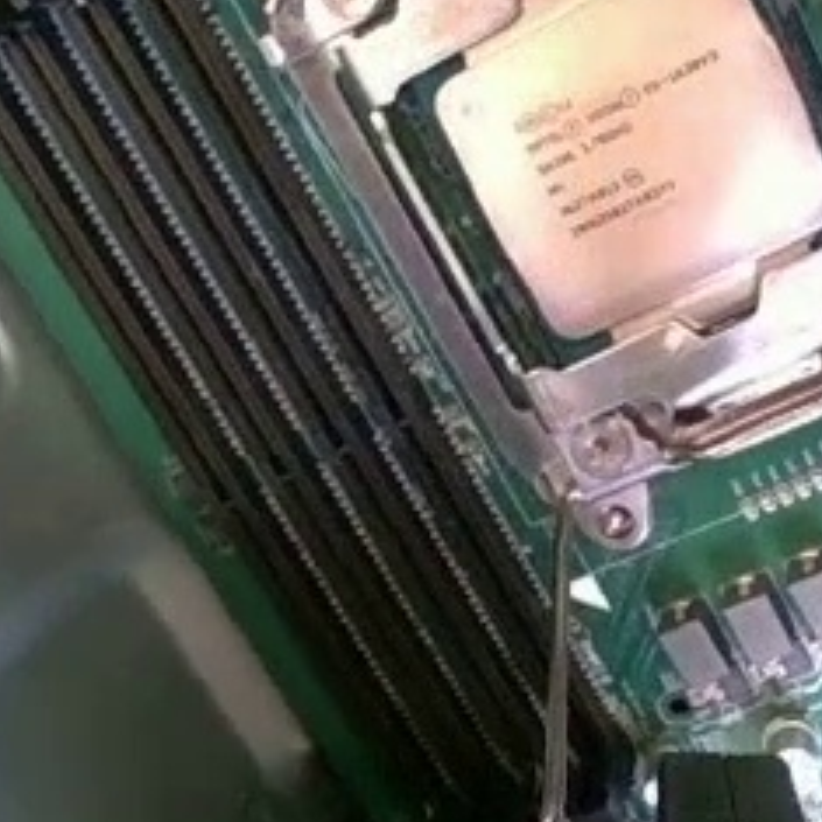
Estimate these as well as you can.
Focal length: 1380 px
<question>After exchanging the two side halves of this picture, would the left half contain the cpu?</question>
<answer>Yes.</answer>
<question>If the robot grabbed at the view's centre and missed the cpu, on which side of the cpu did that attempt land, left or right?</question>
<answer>Left.</answer>
